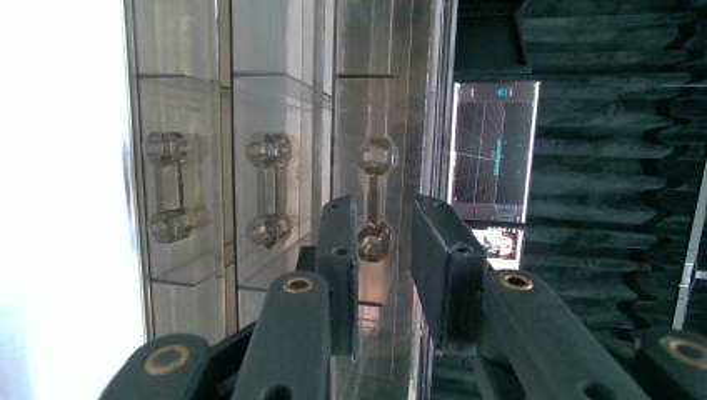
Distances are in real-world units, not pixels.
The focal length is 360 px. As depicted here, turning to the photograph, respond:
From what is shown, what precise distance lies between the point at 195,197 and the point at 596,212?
202.9 centimetres

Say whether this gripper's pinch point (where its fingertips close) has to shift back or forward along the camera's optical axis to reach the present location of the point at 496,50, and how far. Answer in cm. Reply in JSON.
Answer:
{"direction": "forward", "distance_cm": 131.6}

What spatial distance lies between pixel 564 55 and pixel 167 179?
1.974 m

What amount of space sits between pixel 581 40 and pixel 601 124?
1.288 ft

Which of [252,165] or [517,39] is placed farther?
[517,39]

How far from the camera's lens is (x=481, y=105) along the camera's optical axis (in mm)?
1453

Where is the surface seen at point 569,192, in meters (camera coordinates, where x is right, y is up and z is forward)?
(1.049, 0.035, 1.745)

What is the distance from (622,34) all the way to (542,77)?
1.204 feet

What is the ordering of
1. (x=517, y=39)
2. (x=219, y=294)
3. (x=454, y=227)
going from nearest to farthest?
(x=454, y=227) → (x=219, y=294) → (x=517, y=39)

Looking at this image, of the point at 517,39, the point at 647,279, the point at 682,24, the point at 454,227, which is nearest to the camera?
the point at 454,227

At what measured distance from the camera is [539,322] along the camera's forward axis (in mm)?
58

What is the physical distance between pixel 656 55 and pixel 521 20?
1.970 feet

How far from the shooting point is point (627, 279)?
1.754 metres

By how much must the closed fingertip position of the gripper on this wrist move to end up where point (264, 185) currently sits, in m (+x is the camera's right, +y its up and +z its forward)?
(-0.032, 0.010, -0.016)

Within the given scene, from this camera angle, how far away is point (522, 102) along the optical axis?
1424 millimetres

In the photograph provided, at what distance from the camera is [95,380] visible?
0.382 ft

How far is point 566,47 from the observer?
65.22 inches

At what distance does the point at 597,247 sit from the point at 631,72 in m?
0.822

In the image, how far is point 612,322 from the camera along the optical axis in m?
1.797

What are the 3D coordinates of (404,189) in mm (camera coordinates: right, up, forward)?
(14, 3, 100)

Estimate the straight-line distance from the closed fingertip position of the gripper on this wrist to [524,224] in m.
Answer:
1.553

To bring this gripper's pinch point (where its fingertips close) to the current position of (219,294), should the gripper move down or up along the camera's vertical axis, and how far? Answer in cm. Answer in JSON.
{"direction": "down", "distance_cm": 2.2}

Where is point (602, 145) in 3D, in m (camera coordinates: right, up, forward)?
(1.173, 0.254, 1.689)

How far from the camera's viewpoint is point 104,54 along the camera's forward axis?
0.112 metres

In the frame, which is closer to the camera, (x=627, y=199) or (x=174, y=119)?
(x=174, y=119)

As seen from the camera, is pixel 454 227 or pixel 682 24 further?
pixel 682 24

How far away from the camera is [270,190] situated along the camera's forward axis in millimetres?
97
